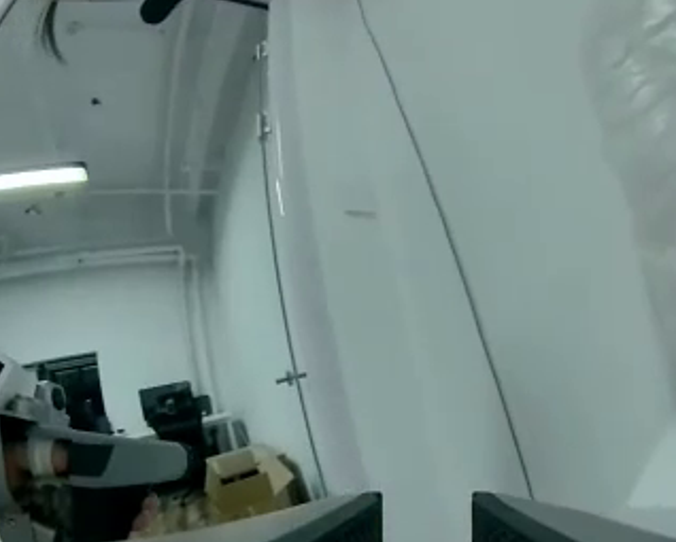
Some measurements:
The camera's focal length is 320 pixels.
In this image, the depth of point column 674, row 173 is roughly 176 mm.
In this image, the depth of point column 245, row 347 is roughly 2656 mm.
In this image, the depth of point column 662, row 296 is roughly 217 mm.
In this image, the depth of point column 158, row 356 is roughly 3860 mm.
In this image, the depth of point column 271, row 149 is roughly 946 mm.
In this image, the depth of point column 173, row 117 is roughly 2983 mm.
